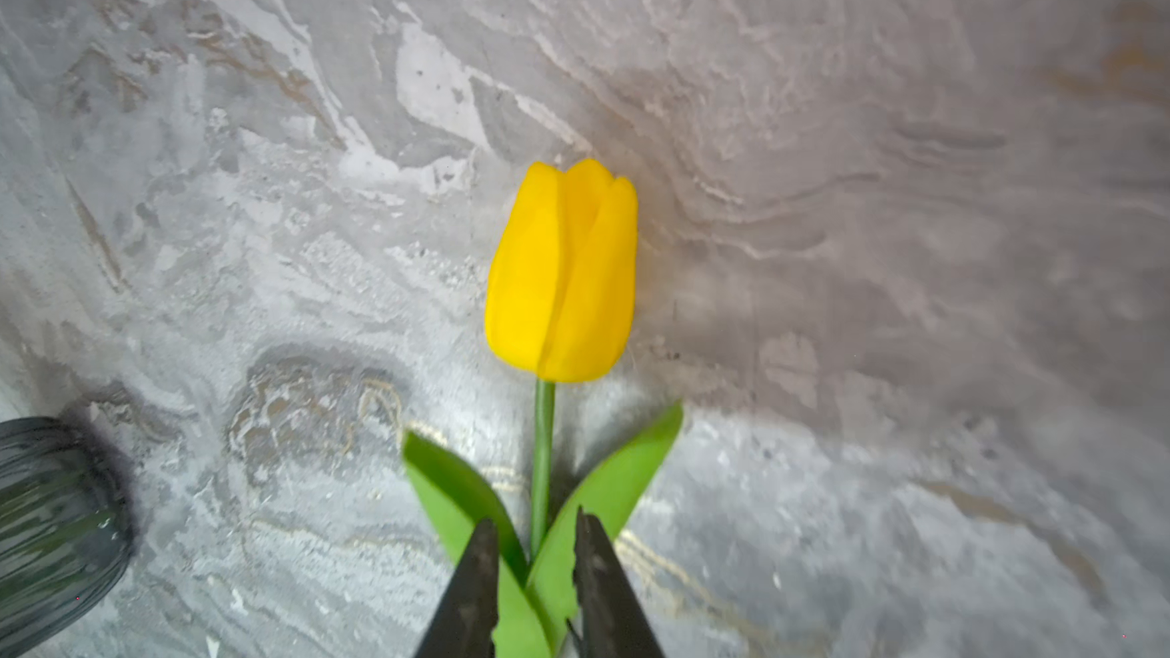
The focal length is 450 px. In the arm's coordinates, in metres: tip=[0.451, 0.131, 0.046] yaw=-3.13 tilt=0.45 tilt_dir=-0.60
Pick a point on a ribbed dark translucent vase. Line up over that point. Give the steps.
Ribbed dark translucent vase: pixel (27, 515)
Going straight down, the gripper lands at: (574, 484)
Offset right in the picture ≈ -0.253 m
Offset up in the picture ≈ -0.070 m
Picture right, in the arm's axes = (cos(yaw), sin(yaw)) = (cos(-3.13), sin(-3.13)) = (-1.000, -0.012)
Picture up, in the arm's axes = (-sin(yaw), cos(yaw)) = (0.012, -1.000)
Move = offset right · picture right + offset up · picture up = -0.253 · (-1.000, -0.012) + (-0.070) · (0.012, -1.000) = (0.252, 0.073) m
Goal = tip + move = (0.451, 0.131) + (0.252, 0.073) = (0.703, 0.204) m
Length of the move = √(0.252² + 0.073²) = 0.262 m
Already lined up (within 0.02 m)? 0.262 ≥ 0.02, so no
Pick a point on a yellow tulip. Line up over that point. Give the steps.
Yellow tulip: pixel (560, 281)
Going straight down, the gripper lands at: (574, 484)
Offset right in the picture ≈ 0.002 m
Offset up in the picture ≈ 0.053 m
Picture right, in the arm's axes = (cos(yaw), sin(yaw)) = (cos(-3.13), sin(-3.13)) = (-1.000, -0.012)
Picture up, in the arm's axes = (-sin(yaw), cos(yaw)) = (0.012, -1.000)
Move = offset right · picture right + offset up · picture up = 0.002 · (-1.000, -0.012) + 0.053 · (0.012, -1.000) = (-0.001, -0.053) m
Goal = tip + move = (0.451, 0.131) + (-0.001, -0.053) = (0.450, 0.078) m
Length of the move = √((-0.001)² + (-0.053)²) = 0.053 m
Already lined up (within 0.02 m)? 0.053 ≥ 0.02, so no
